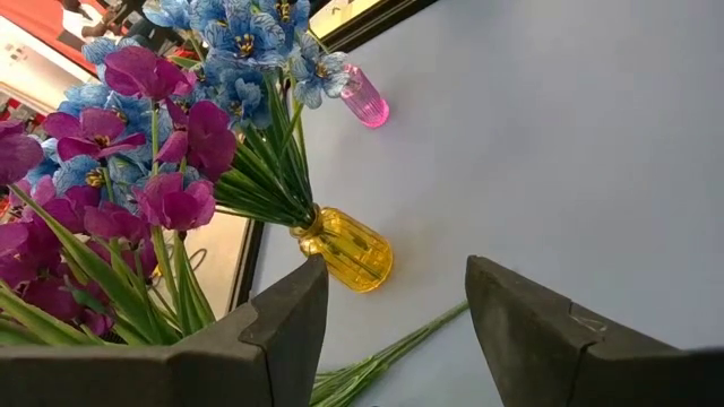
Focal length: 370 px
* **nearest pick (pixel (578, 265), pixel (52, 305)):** pixel (52, 305)
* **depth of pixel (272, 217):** 279 millimetres
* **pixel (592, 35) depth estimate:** 380 millimetres
